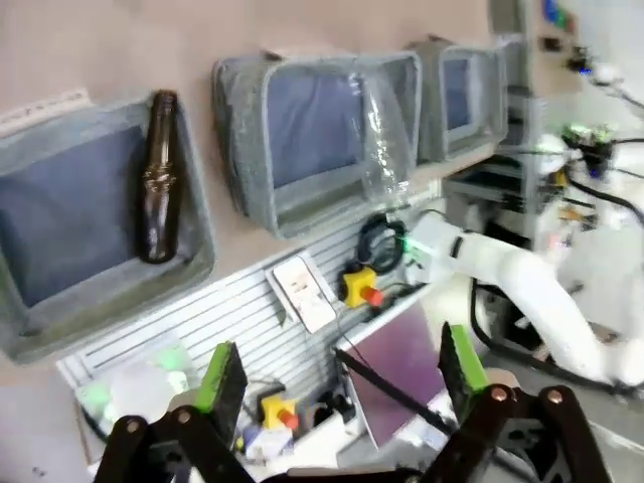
> Which one is closer up, the spot at x=323, y=146 or the spot at x=393, y=309?
The spot at x=323, y=146 is closest.
> distance from camera to the spot at x=542, y=159?
About 1.623 meters from the camera.
> Which has the larger distance to the camera, the spot at x=582, y=151 or the spot at x=566, y=449?
The spot at x=582, y=151 sits farther back.
> Could you tell me how far apart the spot at x=582, y=151 and the spot at x=566, y=449 really are?
0.934 meters or so.
> Could you tell me how far apart the spot at x=393, y=309 and the spot at x=553, y=291 really are?
~0.438 meters
> Where along the depth axis is the spot at x=489, y=264, counting from the camera?
Roughly 0.816 meters.
> What depth would a depth sensor at the camera report for the spot at x=553, y=291?
I'd say 0.694 meters.
